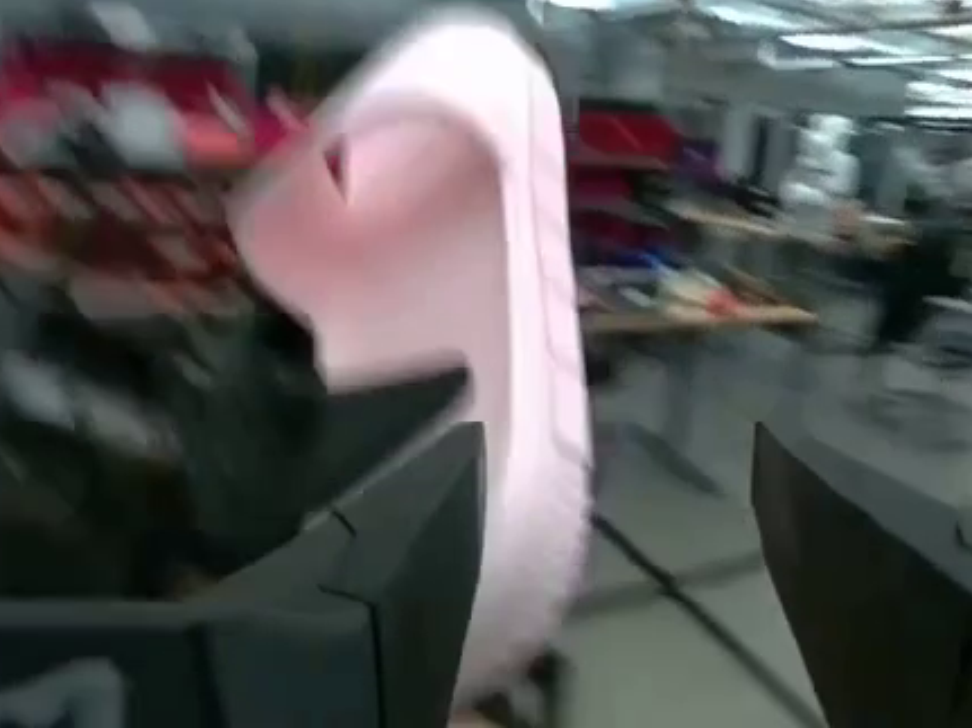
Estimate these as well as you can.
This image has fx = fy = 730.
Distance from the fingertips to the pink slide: 13.3 cm.
